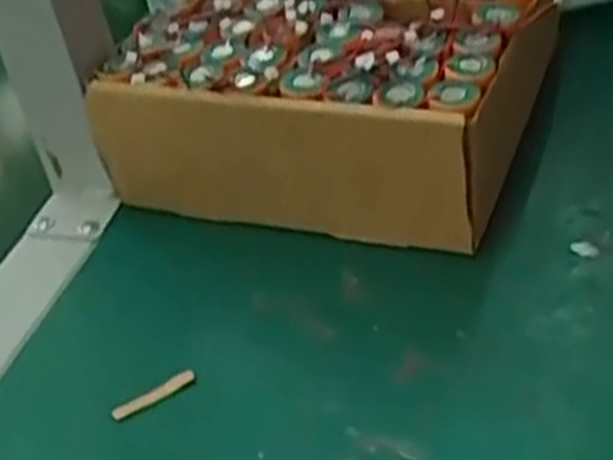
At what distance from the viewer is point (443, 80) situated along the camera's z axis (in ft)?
1.37

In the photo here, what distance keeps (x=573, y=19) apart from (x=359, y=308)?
24.3 cm

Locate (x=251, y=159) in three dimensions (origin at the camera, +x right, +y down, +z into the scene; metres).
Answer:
(-0.025, -0.032, 0.449)

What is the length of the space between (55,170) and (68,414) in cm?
15.5

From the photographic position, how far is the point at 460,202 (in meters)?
0.42

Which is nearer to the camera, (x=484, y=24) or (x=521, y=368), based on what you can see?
(x=521, y=368)

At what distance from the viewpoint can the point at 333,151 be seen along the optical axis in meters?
0.43

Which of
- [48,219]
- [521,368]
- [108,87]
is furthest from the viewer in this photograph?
[48,219]

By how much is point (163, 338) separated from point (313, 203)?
0.300 ft

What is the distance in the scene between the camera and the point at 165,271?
0.47m

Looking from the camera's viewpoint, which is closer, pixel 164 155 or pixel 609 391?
pixel 609 391

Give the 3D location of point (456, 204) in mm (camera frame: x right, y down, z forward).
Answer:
(64, -11, 424)

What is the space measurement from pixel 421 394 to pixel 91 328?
146mm

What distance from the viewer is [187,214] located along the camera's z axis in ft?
1.61

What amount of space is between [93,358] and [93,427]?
3.4 centimetres

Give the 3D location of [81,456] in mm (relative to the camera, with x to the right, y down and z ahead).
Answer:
(-85, 86, 381)

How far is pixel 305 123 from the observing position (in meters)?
0.42

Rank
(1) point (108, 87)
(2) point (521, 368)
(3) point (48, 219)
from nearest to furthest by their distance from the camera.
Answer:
(2) point (521, 368) < (1) point (108, 87) < (3) point (48, 219)

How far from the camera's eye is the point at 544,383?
1.304ft

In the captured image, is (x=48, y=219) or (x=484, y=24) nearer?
(x=484, y=24)

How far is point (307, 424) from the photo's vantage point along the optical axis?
15.14 inches

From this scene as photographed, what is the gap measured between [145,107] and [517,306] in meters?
0.18

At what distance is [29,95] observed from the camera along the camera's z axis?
1.575ft
